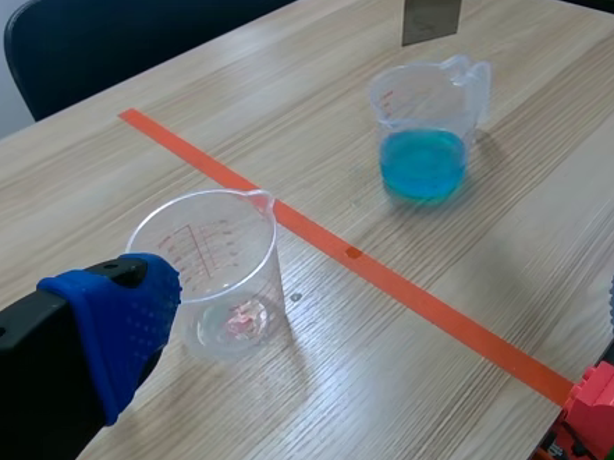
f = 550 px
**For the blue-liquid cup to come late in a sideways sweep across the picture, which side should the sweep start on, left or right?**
Left.

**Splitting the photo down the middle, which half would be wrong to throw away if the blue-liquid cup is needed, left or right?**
Right.

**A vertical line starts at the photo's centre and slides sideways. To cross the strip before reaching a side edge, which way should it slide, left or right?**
Right.

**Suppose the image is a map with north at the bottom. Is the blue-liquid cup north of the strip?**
No.

